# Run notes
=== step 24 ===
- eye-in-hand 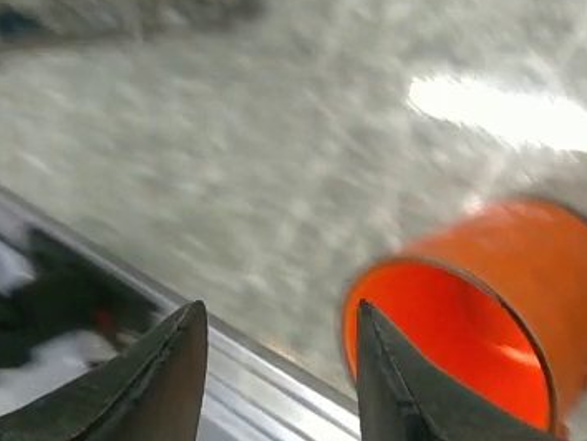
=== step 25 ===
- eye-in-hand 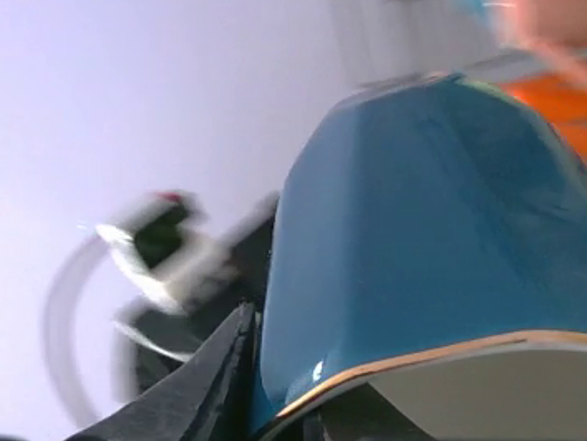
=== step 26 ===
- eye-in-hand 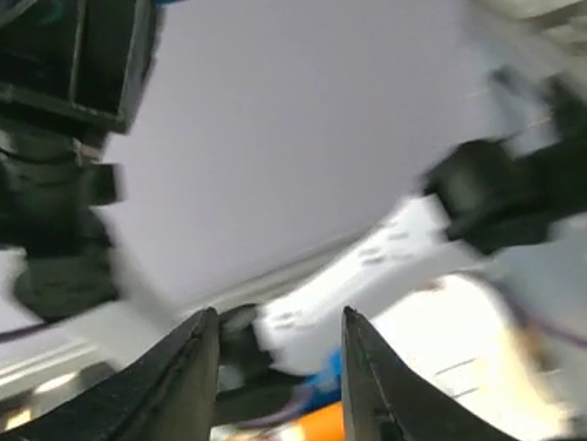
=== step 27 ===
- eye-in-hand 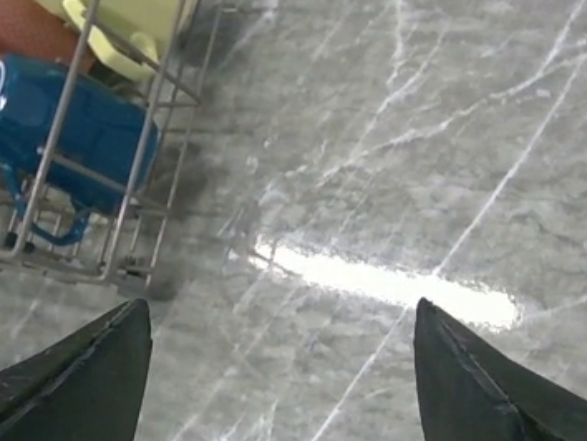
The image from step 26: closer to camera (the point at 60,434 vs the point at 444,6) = The point at 60,434
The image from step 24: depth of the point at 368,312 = 13.8 centimeters
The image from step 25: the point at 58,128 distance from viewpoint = 72.7 centimeters
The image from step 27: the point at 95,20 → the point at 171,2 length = 7.9 centimeters
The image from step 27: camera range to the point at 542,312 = 38.0 centimeters
